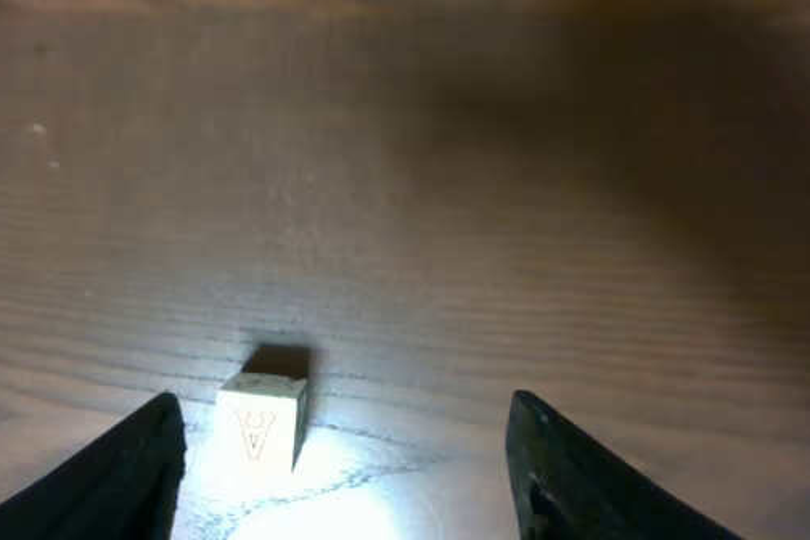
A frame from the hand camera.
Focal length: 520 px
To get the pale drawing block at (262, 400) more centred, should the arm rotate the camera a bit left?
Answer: yes
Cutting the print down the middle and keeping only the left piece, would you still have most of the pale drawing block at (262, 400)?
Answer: yes
